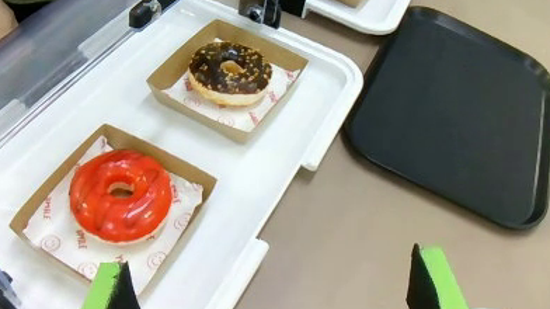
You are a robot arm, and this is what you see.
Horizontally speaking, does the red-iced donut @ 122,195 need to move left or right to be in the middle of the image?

right

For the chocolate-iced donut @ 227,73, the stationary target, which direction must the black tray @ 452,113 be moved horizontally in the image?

left

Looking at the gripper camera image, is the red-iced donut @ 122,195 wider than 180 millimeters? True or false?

false

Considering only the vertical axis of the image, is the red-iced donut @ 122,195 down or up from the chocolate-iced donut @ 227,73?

down

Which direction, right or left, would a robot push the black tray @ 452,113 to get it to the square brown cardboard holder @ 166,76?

left

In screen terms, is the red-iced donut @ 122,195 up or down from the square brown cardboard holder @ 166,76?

down

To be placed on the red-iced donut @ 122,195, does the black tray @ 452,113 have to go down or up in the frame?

down

